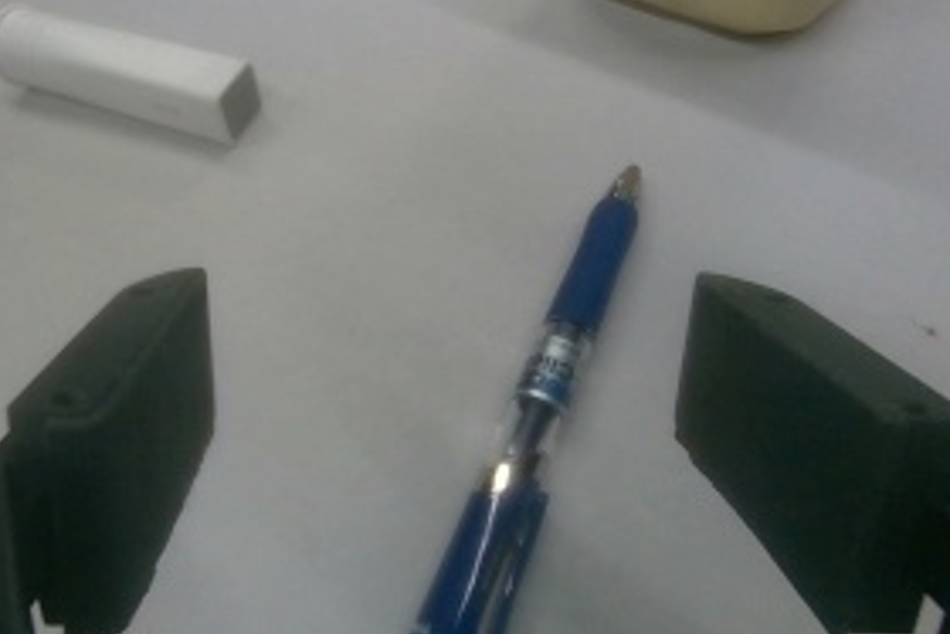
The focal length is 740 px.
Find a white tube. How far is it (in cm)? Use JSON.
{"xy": [181, 86], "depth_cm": 21.1}
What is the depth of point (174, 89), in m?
0.212
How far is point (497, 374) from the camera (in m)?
0.167
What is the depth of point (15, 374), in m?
0.181
